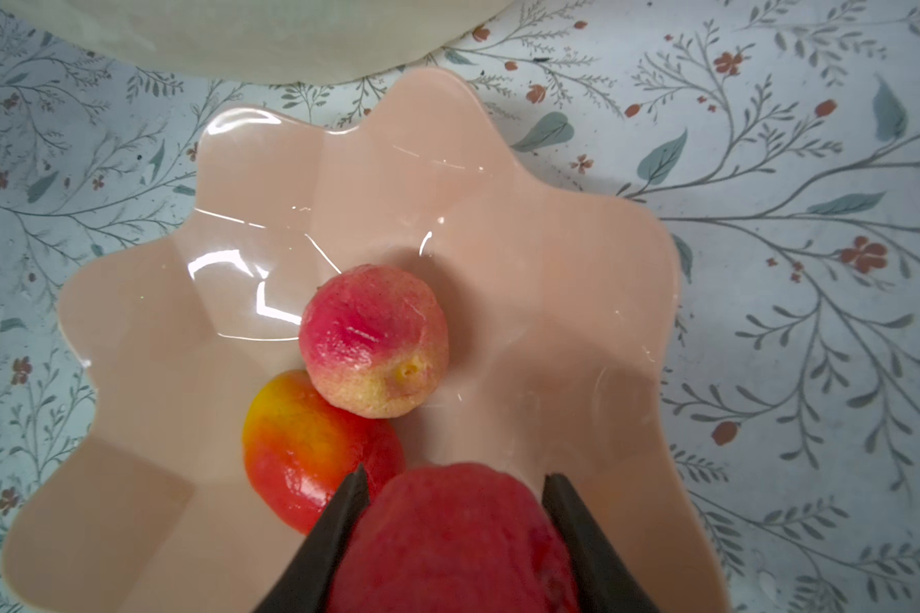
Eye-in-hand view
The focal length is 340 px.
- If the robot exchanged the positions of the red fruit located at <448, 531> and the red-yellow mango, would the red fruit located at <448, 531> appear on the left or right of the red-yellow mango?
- Left.
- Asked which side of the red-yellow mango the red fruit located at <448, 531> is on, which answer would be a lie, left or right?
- Left.
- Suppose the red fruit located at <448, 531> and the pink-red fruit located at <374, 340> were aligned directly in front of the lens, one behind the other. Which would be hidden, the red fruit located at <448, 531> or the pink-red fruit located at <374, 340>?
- The pink-red fruit.
